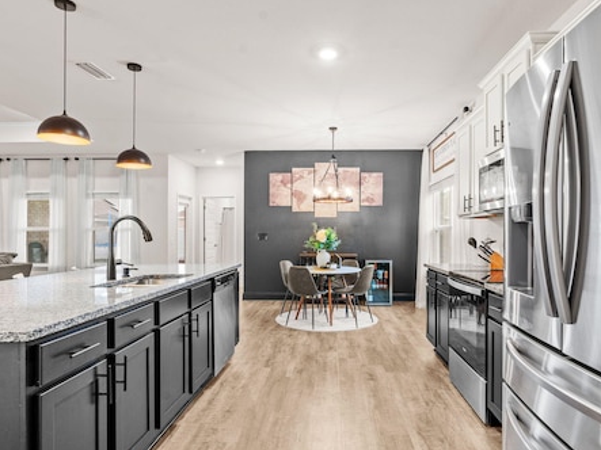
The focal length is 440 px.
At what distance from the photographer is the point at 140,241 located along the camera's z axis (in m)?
8.33

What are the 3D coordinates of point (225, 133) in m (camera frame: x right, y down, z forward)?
(-1.08, -1.34, 6.53)

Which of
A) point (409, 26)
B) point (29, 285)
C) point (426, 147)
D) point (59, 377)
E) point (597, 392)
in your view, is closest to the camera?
point (597, 392)

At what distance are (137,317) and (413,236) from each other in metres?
6.05

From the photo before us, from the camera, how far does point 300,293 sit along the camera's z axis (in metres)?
5.48

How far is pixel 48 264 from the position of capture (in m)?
8.34

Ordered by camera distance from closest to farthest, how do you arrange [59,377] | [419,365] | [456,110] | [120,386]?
[59,377]
[120,386]
[419,365]
[456,110]

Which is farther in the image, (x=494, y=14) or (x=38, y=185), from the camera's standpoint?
(x=38, y=185)

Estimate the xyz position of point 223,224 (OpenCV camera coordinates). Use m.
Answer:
(-1.76, -0.01, 10.23)

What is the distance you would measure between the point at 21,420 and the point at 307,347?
3.33m

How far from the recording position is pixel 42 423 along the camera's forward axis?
4.70 ft

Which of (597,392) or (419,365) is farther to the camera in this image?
(419,365)

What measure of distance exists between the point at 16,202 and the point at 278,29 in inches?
286

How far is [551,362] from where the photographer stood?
1.20 meters

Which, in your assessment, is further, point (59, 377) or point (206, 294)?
point (206, 294)

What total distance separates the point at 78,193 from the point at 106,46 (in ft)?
17.8

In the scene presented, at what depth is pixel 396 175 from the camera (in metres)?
7.62

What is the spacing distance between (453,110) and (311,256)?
3295 millimetres

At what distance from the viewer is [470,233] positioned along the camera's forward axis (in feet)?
15.4

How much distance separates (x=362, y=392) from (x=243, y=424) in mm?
973

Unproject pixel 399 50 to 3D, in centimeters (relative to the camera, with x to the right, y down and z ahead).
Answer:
(81, -141, 355)

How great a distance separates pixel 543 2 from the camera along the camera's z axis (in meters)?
2.75

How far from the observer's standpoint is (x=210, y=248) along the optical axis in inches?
403
